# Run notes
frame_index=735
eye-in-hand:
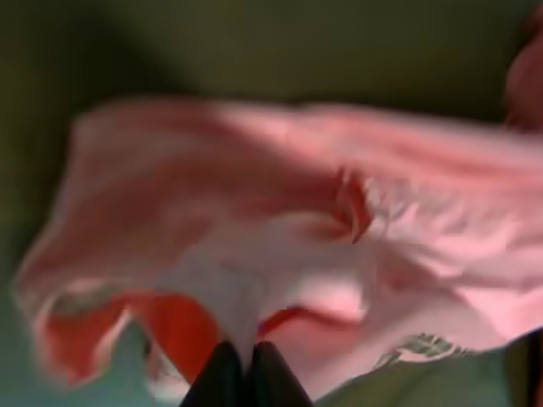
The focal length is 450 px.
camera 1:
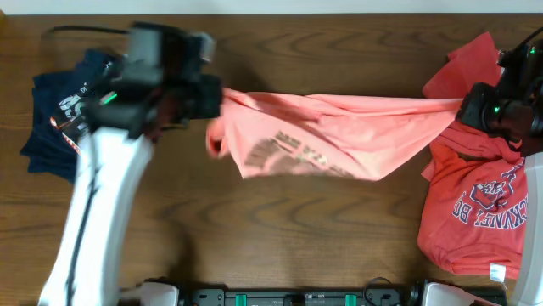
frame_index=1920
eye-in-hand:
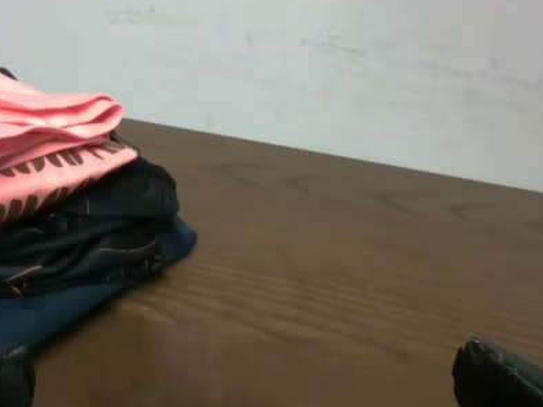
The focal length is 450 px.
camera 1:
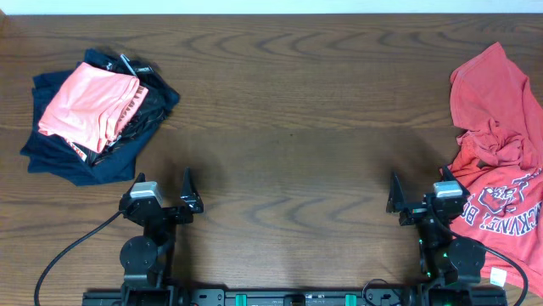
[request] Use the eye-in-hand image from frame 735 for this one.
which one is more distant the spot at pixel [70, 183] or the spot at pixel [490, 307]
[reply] My answer is the spot at pixel [490, 307].
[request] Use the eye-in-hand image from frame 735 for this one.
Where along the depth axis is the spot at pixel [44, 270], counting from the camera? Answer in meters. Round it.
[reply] It's about 0.32 m away.
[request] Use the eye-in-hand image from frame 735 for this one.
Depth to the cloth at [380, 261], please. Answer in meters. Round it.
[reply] Its depth is about 0.38 m.
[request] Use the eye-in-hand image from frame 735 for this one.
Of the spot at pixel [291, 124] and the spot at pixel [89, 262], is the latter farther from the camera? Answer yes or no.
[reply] no
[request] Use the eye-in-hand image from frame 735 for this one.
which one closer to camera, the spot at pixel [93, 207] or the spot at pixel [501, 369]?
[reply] Closer: the spot at pixel [93, 207]
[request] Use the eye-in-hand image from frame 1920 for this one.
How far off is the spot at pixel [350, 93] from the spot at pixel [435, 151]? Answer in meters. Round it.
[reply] 0.15 m or so.
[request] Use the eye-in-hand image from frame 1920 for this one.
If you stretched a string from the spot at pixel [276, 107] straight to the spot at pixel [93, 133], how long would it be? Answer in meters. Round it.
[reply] Just about 0.34 m.
